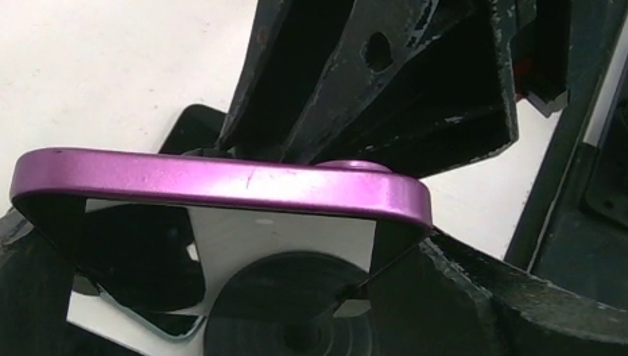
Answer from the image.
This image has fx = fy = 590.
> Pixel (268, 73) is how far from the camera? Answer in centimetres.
16.7 cm
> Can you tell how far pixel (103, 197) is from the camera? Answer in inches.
3.5 in
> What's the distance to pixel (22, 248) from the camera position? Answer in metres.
0.099 m
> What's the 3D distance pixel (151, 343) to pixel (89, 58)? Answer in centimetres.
23.4 cm
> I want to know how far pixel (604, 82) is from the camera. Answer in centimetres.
50.5 cm
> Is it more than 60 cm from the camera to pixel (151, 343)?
nope
